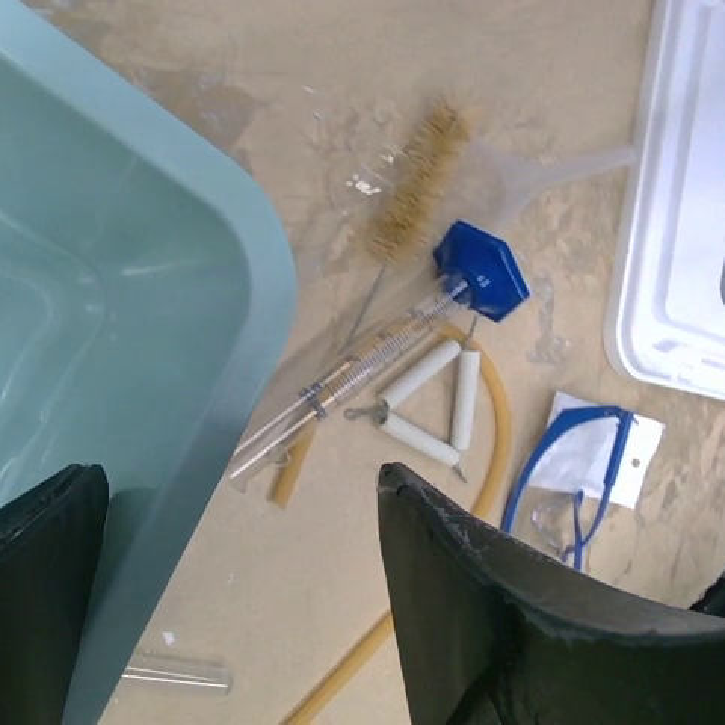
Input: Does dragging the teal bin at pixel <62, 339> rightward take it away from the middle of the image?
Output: no
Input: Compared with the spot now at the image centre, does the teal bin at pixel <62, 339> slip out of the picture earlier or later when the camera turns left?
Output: later
